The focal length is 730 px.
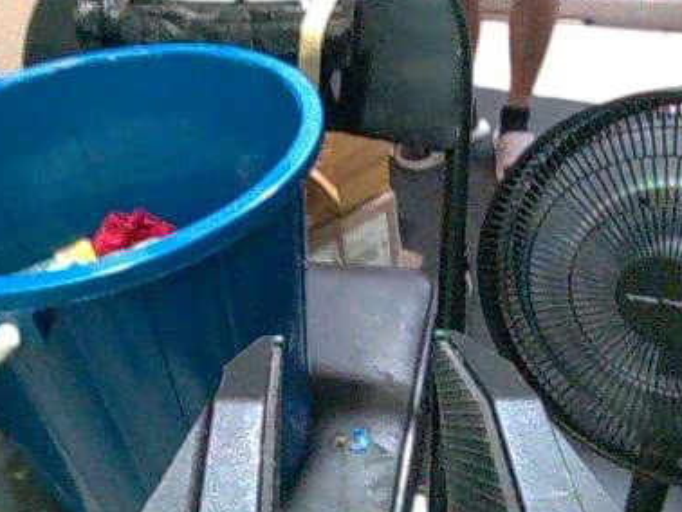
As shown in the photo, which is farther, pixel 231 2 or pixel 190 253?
pixel 231 2

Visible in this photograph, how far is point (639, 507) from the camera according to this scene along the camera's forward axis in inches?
28.92

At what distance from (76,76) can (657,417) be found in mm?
542

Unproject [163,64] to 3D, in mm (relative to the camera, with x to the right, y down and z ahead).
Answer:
(-140, -151, 561)

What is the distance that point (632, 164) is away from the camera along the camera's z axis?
576 millimetres

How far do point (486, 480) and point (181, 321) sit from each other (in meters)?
0.31

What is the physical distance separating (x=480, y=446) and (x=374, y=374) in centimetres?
56.7

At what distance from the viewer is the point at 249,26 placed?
54.9 cm

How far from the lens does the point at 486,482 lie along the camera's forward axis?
3.21 inches

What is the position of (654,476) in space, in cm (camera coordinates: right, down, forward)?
(25.6, 18.2, 61.7)

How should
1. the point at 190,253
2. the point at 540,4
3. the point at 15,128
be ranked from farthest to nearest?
the point at 540,4 > the point at 15,128 > the point at 190,253

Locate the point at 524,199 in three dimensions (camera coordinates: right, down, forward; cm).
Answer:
(15.6, -4.9, 63.7)

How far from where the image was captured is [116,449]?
0.42 metres

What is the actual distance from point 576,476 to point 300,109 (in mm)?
396

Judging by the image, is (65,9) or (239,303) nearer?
(239,303)

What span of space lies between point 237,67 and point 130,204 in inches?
6.73

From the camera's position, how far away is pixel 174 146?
1.957ft

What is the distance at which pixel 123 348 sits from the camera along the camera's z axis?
363 millimetres

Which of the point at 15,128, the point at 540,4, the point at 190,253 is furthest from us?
the point at 540,4

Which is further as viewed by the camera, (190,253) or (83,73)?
(83,73)

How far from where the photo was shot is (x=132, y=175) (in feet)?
2.01

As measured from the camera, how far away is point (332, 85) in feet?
2.00

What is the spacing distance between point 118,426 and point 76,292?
0.11 m
